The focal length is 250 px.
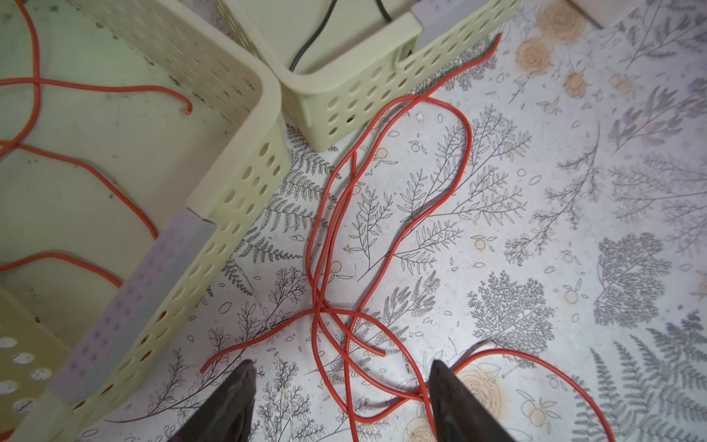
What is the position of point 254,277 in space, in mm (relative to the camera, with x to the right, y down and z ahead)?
(-64, 31, 180)

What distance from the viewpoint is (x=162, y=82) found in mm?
194

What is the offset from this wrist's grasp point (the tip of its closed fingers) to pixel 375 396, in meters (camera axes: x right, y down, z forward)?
(0.023, 0.055, 0.076)

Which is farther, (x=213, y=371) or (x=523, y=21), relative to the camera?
(x=523, y=21)

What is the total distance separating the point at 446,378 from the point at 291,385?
12.4 cm

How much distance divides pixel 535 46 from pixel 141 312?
310 millimetres

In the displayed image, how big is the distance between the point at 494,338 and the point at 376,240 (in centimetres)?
10.5

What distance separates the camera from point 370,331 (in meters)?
0.176

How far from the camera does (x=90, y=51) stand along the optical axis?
198mm

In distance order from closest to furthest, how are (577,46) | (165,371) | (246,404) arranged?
(246,404) < (165,371) < (577,46)

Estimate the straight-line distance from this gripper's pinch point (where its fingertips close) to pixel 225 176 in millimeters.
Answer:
86

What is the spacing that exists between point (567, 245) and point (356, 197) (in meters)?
0.160

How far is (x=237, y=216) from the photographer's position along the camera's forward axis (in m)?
0.150

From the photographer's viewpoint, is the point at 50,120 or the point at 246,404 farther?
the point at 50,120

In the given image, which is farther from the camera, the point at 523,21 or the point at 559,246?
the point at 523,21

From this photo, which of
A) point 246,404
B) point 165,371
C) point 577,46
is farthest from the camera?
point 577,46

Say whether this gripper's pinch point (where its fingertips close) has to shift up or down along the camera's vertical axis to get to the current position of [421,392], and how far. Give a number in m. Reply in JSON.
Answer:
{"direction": "down", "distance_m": 0.053}

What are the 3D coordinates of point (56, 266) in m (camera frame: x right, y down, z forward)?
(-0.205, 0.023, 0.177)

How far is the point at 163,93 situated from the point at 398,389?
272 mm

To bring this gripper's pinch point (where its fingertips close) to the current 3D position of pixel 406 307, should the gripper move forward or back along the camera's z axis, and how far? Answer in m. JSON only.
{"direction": "forward", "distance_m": 0.083}

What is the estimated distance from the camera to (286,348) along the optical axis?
0.571ft

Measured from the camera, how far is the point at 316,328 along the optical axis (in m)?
0.170

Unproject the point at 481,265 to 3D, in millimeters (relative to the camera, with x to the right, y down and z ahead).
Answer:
(101, 23, 181)

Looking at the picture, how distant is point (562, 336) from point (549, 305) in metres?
0.021

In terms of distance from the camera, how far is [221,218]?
13.4 cm

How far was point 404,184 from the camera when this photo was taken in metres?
0.188

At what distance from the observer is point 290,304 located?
0.178 m
